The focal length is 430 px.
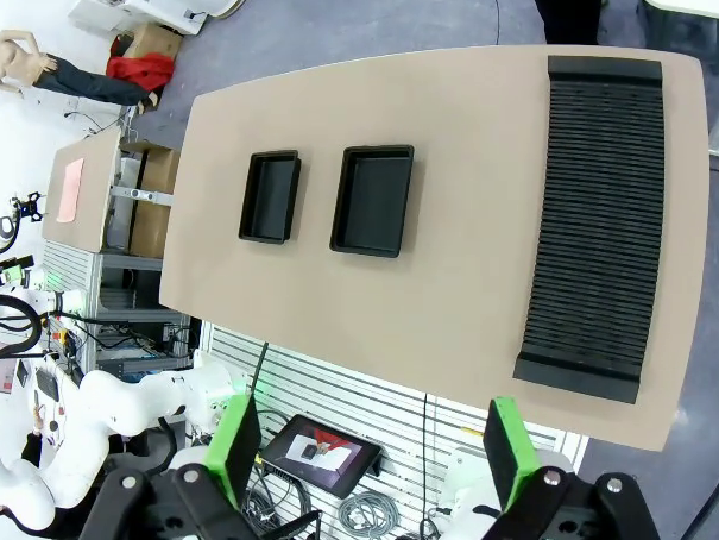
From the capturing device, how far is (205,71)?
253.6 cm

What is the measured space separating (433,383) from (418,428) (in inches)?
7.87

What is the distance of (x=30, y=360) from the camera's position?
212.2 centimetres

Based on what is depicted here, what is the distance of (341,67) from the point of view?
81.4 cm

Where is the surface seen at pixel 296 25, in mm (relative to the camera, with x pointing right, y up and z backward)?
(-354, 1369, -2099)

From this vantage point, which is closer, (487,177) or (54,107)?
(487,177)

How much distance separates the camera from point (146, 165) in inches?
83.46

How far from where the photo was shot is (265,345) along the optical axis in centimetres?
100.1

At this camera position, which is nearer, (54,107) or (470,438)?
(470,438)

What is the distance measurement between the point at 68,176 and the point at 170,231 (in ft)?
5.11

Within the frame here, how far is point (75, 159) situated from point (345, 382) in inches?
82.89

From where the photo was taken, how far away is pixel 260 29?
7.419 feet

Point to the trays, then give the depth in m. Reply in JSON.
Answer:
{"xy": [271, 196], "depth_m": 0.885}

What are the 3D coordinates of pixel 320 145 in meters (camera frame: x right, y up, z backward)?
(-0.079, 0.249, -0.827)

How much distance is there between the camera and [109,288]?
7.873 feet

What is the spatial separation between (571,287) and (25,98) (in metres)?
3.68

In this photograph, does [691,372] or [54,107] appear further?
[54,107]

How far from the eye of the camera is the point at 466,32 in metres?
1.57
